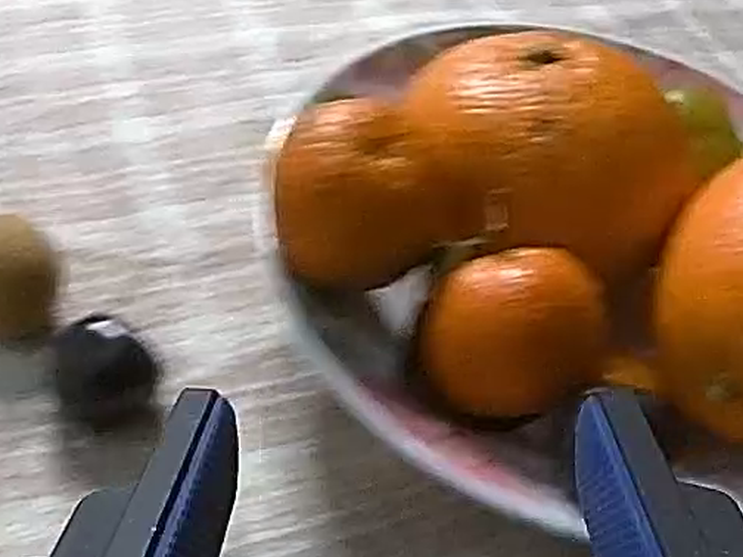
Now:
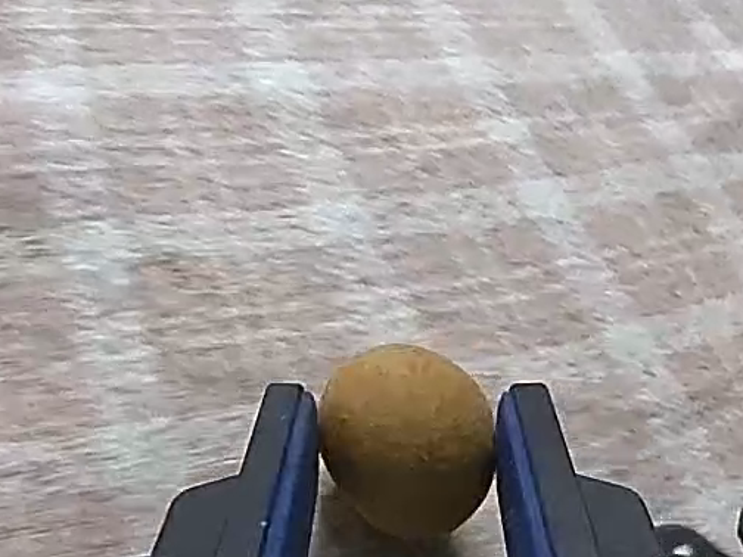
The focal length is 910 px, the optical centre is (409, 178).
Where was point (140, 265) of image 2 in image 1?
out of view
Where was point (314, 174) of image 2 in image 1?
out of view
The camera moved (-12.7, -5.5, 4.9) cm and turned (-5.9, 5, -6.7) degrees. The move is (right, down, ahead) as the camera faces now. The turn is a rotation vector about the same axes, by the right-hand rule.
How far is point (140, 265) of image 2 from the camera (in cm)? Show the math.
Match in image 1: out of view, so can't triangulate
Depth by eye ~ 15.0 cm
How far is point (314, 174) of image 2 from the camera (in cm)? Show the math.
Match in image 1: out of view, so can't triangulate
Depth by eye ~ 17.8 cm
